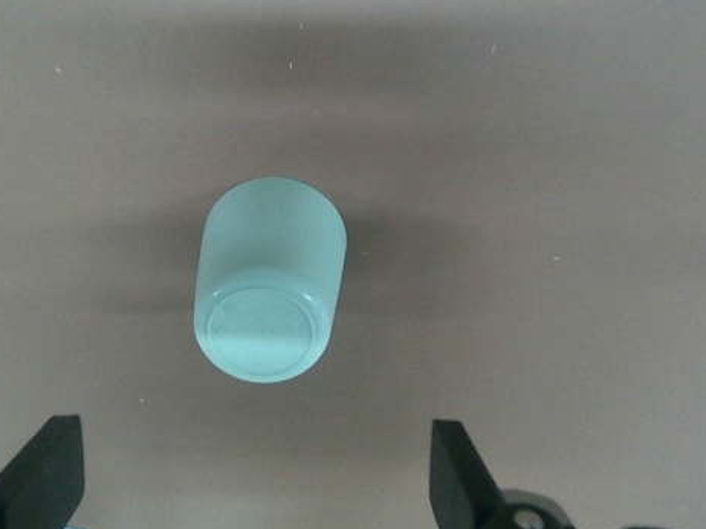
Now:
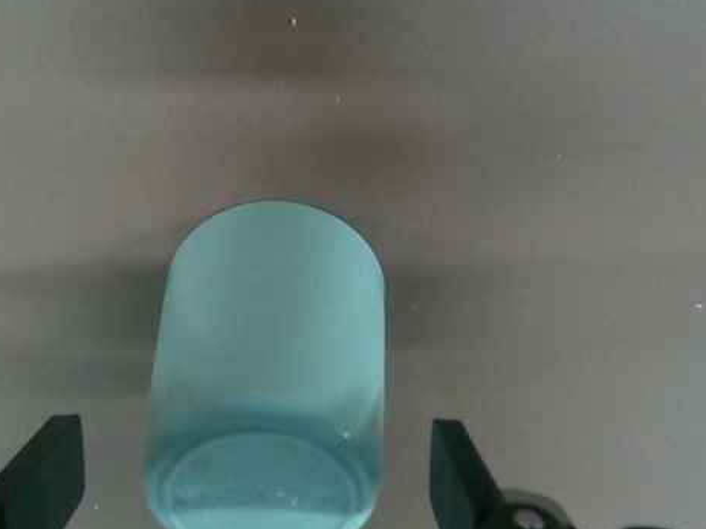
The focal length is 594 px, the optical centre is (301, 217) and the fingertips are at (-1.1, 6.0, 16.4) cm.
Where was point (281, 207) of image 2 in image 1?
[281, 180]
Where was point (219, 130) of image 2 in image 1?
[244, 131]
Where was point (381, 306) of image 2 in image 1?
[343, 247]
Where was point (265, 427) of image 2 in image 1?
[266, 285]
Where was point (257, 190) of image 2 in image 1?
[266, 170]
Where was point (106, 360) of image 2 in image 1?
[159, 282]
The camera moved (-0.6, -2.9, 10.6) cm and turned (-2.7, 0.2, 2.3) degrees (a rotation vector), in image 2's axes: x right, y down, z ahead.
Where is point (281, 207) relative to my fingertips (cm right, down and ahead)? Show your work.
Match in image 1: (281, 180)
Lens distortion: small
With the camera's turn undone = (281, 180) rotated by (2.7, -0.2, -2.3) degrees = (277, 153)
Disparity in y = 153 − 207 = -54 px
Pixels from centre = 153 − 217 = -64 px
Depth = (focal length × move down − pixels from centre × move ahead) / disparity = (594 × (-2.9) − (-64) × 10.6) / (-54) = (-1722.6 − (-678.4)) / (-54) = -1044.2 / (-54) = 19.3 cm
Right of the camera = (x − centre x) × depth / focal length = (281 − 301) × 19.3 / 594 = -0.6 cm
Down from the camera = (y − centre y) × depth / focal length = (207 − 217) × 19.3 / 594 = -0.3 cm
From the fingertips = (right, down, depth) − fingertips = (-0.6, -0.3, 19.3) − (-1.1, 6.0, 16.4) = (0.5, -6.3, 2.9) cm
If I closed now, would that point be between the fingertips? no
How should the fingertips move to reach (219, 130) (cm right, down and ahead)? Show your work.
Match in image 1: (244, 131)
Lens distortion: small, but the shift is too small to rely on once the turn is undone
Depth ≈ 18.2 cm
Right of the camera = (x − centre x) × depth / focal length = (219 − 301) × 18.2 / 594 = -2.5 cm
Down from the camera = (y − centre y) × depth / focal length = (130 − 217) × 18.2 / 594 = -2.7 cm
From the fingertips = (right, down, depth) − fingertips = (-2.5, -2.7, 18.2) − (-1.1, 6.0, 16.4) = (-1.4, -8.7, 1.8) cm
If I closed now, would that point be between the fingertips? no
